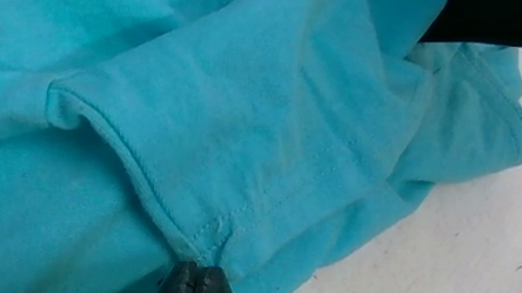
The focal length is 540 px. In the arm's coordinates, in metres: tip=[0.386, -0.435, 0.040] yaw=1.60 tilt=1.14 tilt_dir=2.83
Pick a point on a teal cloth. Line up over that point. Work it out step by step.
Teal cloth: pixel (66, 88)
Going straight down, the gripper lands at: (200, 277)
Offset right in the image ≈ -0.044 m
Offset up in the image ≈ 0.040 m
Image right, in the arm's axes = (cos(yaw), sin(yaw)) = (cos(1.60), sin(1.60)) = (-0.029, 1.000)
Image up, in the arm's axes = (-sin(yaw), cos(yaw)) = (-1.000, -0.029)
Move = offset right × image right + offset up × image up = -0.044 × (-0.029, 1.000) + 0.040 × (-1.000, -0.029) = (-0.039, -0.045) m
Goal = tip + move = (0.386, -0.435) + (-0.039, -0.045) = (0.347, -0.480) m
Distance to move = √((-0.039)² + (-0.045)²) = 0.060 m
Already lined up (within 0.02 m)? 0.060 ≥ 0.02, so no
